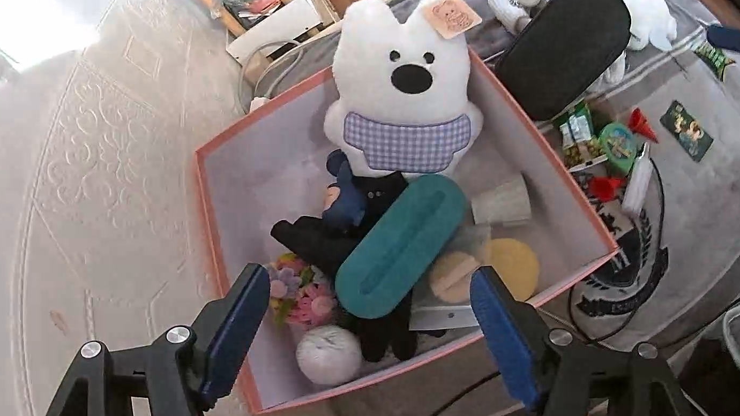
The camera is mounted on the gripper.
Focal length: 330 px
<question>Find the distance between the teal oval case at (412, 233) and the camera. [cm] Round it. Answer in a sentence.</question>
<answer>In this image, the depth of the teal oval case at (412, 233) is roughly 31 cm.</answer>
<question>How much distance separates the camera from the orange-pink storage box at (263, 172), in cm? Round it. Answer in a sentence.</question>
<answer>From where the picture was taken, the orange-pink storage box at (263, 172) is about 44 cm away.</answer>
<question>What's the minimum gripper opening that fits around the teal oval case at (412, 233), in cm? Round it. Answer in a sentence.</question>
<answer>A grasp on the teal oval case at (412, 233) requires a jaw opening of about 6 cm.</answer>
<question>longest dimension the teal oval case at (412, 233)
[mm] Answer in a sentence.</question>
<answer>The object referred to as the teal oval case at (412, 233) is roughly 160 mm long.</answer>
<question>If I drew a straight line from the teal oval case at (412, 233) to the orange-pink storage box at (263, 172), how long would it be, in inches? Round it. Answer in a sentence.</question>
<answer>A string stretched from the teal oval case at (412, 233) to the orange-pink storage box at (263, 172) would measure 9 in.</answer>
